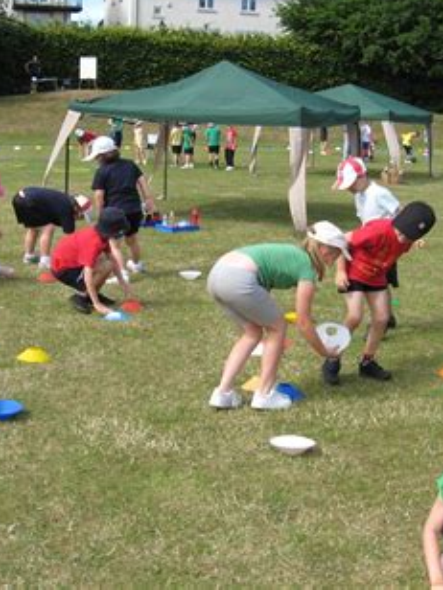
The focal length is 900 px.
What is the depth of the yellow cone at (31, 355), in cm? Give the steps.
Edge pixels: (16, 357), (50, 357)
Real span ≈ 26.0 cm
Apparent span = 50 − 16 = 34 px
Distance = focal length × real span / apparent span = 900 × 26.0 / 34 = 688.2 cm
